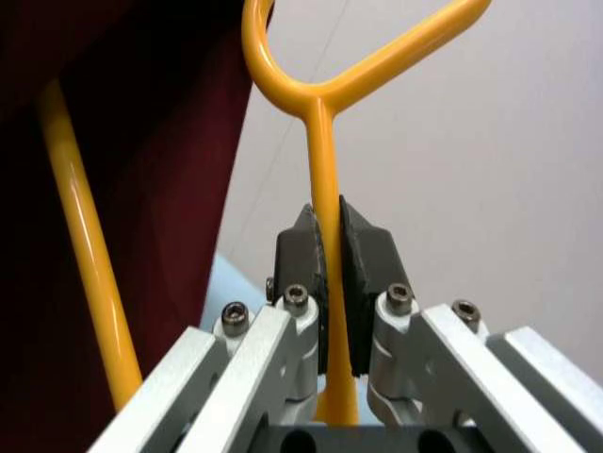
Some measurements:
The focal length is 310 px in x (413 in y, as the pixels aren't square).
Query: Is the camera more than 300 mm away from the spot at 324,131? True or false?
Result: False
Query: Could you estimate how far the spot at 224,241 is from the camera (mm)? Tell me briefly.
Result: Roughly 631 mm.
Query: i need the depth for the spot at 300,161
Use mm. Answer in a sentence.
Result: The spot at 300,161 sits about 603 mm away.
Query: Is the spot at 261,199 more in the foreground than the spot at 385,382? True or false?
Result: False
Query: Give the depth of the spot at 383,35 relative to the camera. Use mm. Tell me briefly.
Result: 581 mm or so.
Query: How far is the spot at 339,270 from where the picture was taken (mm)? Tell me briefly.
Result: 121 mm.
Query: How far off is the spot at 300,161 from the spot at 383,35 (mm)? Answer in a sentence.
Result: I get 240 mm.
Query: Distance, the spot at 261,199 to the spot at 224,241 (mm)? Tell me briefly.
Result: ~102 mm
